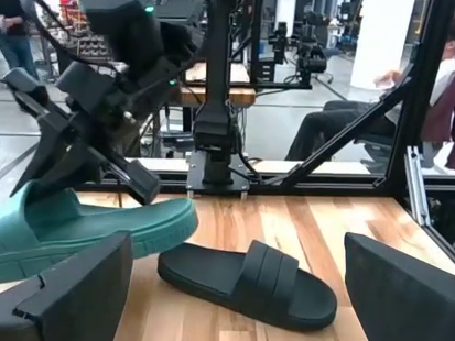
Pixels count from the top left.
the wide strap @ column 264, row 287 or the teal slide @ column 14, row 238 closer to fingers
Return JSON.
Answer:
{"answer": "teal slide"}
